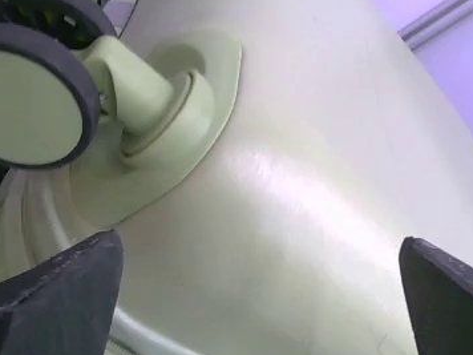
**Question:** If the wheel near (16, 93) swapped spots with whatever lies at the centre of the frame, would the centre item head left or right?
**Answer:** Left.

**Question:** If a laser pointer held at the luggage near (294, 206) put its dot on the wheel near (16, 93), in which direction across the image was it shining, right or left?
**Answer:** Left.

